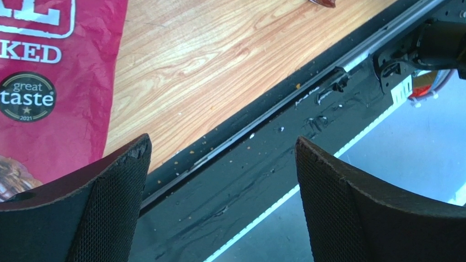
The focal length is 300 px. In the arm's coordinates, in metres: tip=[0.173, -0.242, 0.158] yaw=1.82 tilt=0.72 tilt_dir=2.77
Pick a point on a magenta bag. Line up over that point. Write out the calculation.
Magenta bag: pixel (23, 47)
Going straight down, the gripper lands at: (150, 79)
Offset right in the image ≈ -0.090 m
Offset up in the image ≈ 0.039 m
Image right, in the arm's axes = (cos(yaw), sin(yaw)) = (cos(1.82), sin(1.82)) = (-0.247, 0.969)
Image up, in the arm's axes = (-sin(yaw), cos(yaw)) = (-0.969, -0.247)
Move = offset right * image right + offset up * image up = -0.090 * (-0.247, 0.969) + 0.039 * (-0.969, -0.247) = (-0.016, -0.097) m
Target = tip + move = (0.173, -0.242) + (-0.016, -0.097) = (0.157, -0.339) m
Distance to move = sqrt((-0.016)^2 + (-0.097)^2) = 0.098 m
Lined up before moving (within 0.02 m)? 0.098 >= 0.02, so no
